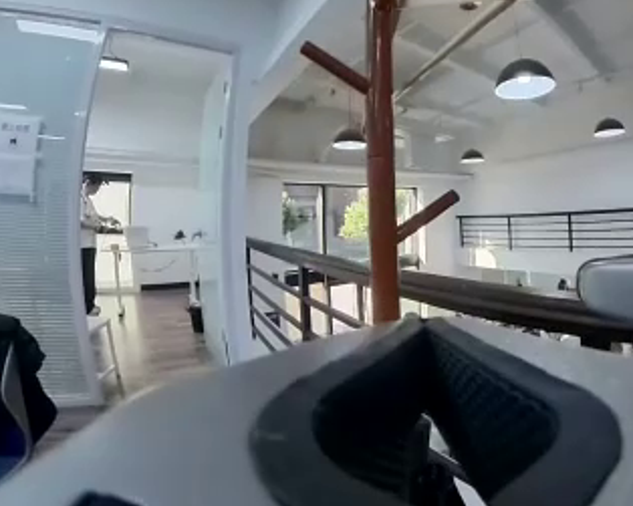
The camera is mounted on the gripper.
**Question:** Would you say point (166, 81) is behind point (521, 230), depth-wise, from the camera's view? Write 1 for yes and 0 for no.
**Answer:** 0

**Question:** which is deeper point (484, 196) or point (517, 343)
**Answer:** point (484, 196)

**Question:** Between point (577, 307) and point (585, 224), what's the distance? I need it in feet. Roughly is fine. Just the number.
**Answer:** 20

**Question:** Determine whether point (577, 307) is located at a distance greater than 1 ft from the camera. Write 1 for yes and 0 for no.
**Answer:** 1

